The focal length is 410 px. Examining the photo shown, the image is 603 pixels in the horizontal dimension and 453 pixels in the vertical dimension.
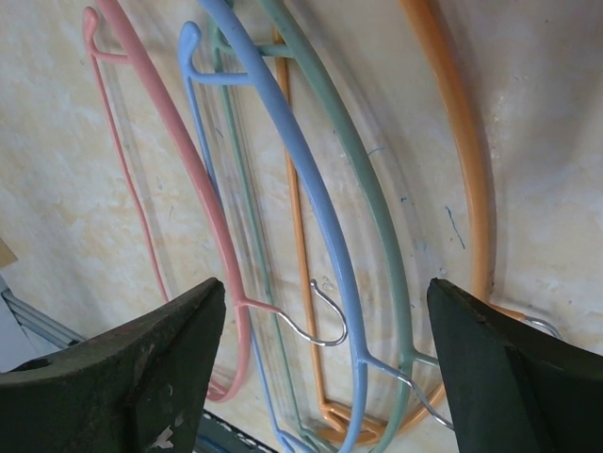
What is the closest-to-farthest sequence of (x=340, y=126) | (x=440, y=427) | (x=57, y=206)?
(x=340, y=126) < (x=440, y=427) < (x=57, y=206)

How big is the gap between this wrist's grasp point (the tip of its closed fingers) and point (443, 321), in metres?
0.04

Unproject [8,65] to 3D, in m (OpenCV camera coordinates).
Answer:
(-0.244, -0.135, 0.364)

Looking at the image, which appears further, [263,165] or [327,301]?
[327,301]

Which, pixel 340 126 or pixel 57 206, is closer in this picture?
pixel 340 126

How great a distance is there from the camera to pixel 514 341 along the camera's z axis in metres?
0.08

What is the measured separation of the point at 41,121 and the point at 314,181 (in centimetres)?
30.6

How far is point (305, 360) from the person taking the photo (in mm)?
328

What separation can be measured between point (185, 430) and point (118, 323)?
46.1 cm

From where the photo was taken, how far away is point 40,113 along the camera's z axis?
377mm

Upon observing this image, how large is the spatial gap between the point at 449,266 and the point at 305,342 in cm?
14.8

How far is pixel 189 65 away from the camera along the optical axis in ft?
0.74

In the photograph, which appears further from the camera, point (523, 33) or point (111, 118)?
point (111, 118)

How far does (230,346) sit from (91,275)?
21.3cm

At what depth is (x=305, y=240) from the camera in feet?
0.85

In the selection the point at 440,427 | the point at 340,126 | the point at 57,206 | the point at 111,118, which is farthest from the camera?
the point at 57,206

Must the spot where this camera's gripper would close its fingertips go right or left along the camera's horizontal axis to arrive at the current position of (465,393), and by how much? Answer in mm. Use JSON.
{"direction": "right", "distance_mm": 34}

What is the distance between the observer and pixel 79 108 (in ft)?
1.10

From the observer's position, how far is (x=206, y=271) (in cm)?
34.7

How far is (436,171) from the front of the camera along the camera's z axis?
0.19 m

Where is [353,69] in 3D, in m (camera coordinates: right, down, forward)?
(0.025, -0.073, 0.188)

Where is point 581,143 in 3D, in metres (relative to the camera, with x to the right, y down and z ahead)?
(0.108, -0.032, 0.147)

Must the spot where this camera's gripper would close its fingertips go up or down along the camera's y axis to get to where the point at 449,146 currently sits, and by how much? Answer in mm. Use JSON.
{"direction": "up", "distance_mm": 57}

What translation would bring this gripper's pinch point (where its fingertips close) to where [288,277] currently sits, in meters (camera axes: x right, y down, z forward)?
(-0.018, 0.015, 0.141)

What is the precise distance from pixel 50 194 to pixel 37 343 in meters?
0.50

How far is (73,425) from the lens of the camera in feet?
0.21

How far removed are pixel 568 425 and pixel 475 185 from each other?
127mm
